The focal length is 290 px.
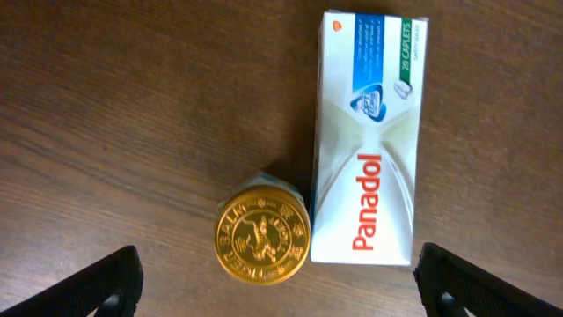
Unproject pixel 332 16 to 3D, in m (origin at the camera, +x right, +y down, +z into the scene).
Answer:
(0.023, -0.067, 0.133)

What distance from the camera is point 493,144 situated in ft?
0.55

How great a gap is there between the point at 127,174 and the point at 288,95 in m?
0.10

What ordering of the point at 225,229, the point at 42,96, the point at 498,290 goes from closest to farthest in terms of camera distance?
the point at 498,290, the point at 225,229, the point at 42,96

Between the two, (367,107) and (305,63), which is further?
(305,63)

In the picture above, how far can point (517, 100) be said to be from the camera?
0.17 meters

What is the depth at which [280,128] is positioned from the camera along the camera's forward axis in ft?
0.53

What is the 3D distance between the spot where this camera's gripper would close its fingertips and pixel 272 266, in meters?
0.02

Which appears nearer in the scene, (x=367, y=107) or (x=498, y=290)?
(x=498, y=290)

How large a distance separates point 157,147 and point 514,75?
8.31 inches

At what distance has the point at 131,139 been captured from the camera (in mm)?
160

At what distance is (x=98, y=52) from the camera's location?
15.6cm

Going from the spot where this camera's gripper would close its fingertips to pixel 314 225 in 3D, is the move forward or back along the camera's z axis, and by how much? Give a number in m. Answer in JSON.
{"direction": "forward", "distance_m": 0.042}

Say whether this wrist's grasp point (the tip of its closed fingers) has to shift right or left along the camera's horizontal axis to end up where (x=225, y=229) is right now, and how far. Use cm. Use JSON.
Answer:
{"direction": "left", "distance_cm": 2.1}

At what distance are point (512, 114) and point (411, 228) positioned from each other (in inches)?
3.88

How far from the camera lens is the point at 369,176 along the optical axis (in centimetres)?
13.5

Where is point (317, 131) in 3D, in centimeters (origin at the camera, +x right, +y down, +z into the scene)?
(1.8, -1.4, 14.7)

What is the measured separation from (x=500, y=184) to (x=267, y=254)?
0.15 metres

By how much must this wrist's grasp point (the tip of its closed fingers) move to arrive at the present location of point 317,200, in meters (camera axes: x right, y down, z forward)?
(0.017, -0.014, 0.042)

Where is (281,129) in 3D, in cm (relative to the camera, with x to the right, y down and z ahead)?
(-0.1, -1.7, 16.3)

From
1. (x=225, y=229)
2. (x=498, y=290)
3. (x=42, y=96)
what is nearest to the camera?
(x=498, y=290)

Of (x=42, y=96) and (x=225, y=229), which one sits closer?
(x=225, y=229)

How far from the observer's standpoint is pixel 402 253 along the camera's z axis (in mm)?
141

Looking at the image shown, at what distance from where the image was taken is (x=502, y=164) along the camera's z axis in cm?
16.9

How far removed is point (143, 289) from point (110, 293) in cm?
9.9

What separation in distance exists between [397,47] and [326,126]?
50mm

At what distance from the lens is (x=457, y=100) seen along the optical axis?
16.6 cm
